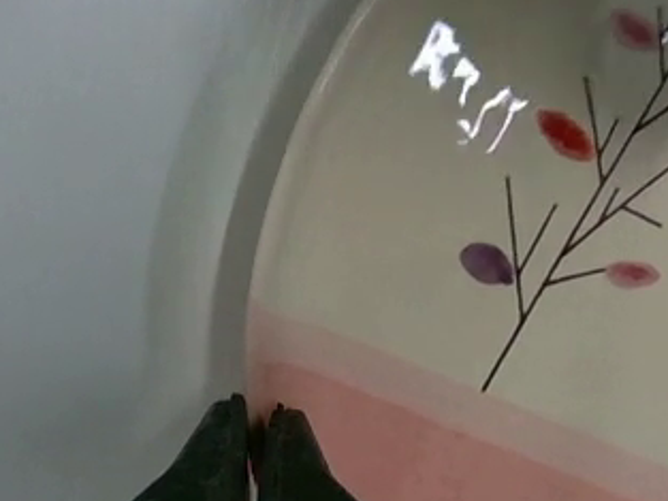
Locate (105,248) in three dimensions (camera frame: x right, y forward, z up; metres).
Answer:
(-0.041, 0.150, 0.000)

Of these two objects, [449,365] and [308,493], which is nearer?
[308,493]

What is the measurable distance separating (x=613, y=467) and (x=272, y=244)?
0.093 m

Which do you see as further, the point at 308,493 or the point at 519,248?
the point at 519,248

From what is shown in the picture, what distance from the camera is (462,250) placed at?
0.532ft

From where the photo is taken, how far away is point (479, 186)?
16.0 centimetres

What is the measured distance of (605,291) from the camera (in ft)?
0.563

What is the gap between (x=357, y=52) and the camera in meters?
0.152

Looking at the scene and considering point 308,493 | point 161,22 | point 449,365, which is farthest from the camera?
point 449,365

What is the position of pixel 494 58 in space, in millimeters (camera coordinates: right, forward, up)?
(29, 155, 34)

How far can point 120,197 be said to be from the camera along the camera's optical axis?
0.149m

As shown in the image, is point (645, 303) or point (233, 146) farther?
point (645, 303)

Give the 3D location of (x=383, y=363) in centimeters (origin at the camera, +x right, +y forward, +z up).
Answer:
(1.0, 16.3, -2.2)

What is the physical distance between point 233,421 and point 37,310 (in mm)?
44

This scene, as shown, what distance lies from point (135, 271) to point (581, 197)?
0.283ft

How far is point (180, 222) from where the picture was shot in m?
0.153

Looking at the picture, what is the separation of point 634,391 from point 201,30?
0.381ft

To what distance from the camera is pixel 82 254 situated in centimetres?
14.9

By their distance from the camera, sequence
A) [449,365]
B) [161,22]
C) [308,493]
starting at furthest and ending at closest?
[449,365] > [161,22] > [308,493]

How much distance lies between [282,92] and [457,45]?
0.106 ft

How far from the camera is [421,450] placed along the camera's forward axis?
16.9cm

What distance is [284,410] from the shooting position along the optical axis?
0.454 feet

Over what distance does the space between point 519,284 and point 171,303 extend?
68 mm
